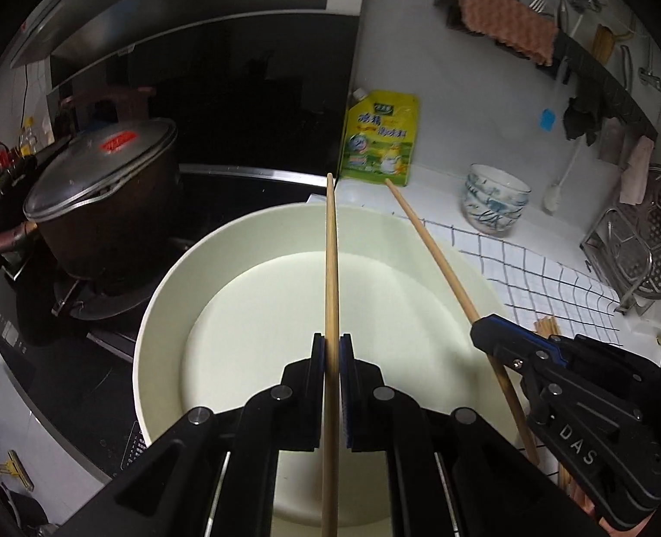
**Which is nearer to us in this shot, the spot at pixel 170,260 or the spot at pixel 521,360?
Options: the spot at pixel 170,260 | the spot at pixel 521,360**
the spot at pixel 521,360

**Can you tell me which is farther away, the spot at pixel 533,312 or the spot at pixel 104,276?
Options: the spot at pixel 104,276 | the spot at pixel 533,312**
the spot at pixel 533,312

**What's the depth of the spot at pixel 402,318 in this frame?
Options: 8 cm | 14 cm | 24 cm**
24 cm

